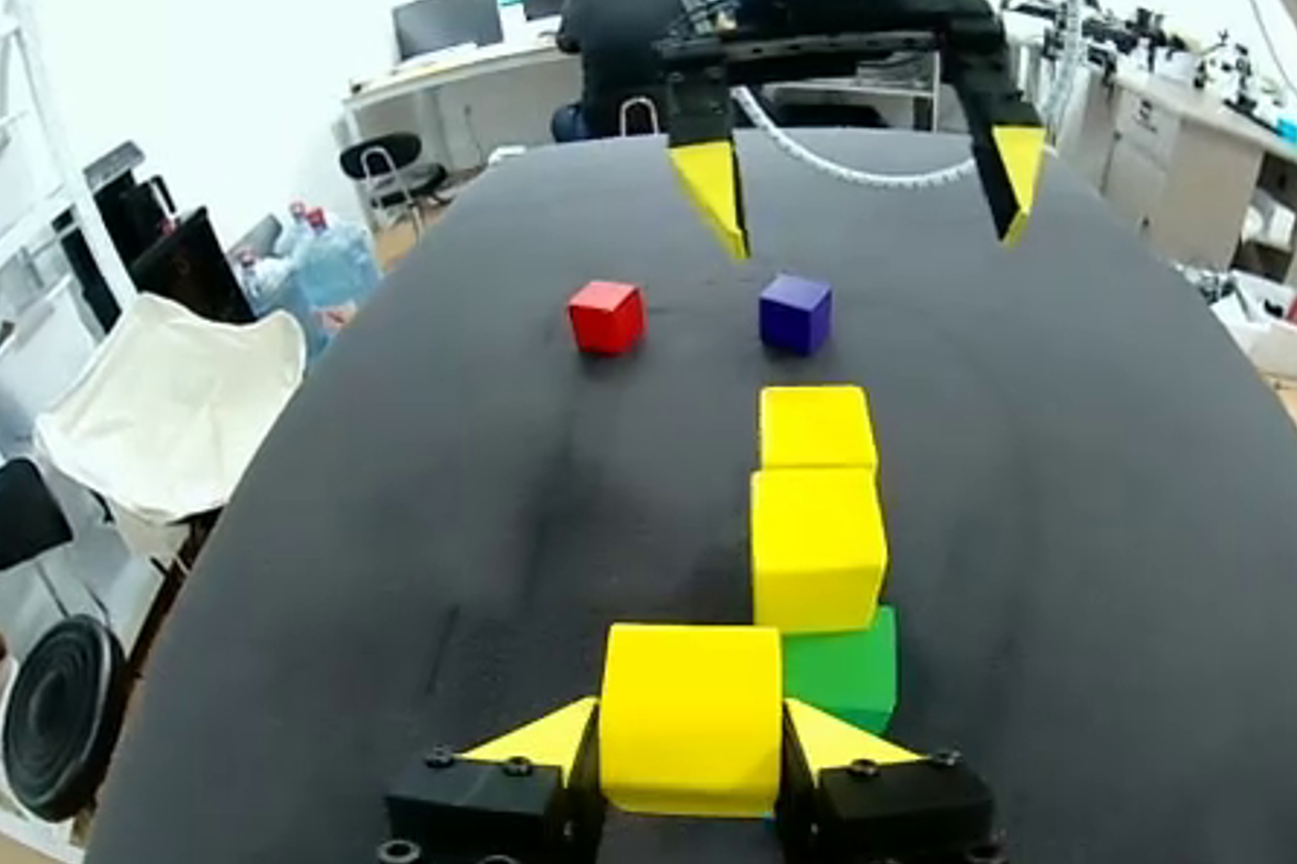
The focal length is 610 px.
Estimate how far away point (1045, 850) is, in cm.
14.9
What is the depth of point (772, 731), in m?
0.094
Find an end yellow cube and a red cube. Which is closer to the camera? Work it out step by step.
End yellow cube: at (812, 426), depth ~ 16.4 cm
Red cube: at (606, 315), depth ~ 32.4 cm
Comparison: 16.4 < 32.4
Closer to the camera: end yellow cube
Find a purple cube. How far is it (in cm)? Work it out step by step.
Position in the image: (798, 304)
Edges: (795, 277), (795, 353)
Apparent size = 353 - 277 = 76 px
Physical size ~ 4.2 cm
Distance from the camera = focal length * physical size / apparent size = 610 * 4.2 / 76 = 33.7 cm
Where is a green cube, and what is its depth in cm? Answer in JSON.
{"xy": [844, 673], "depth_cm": 14.4}
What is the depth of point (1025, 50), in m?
1.790
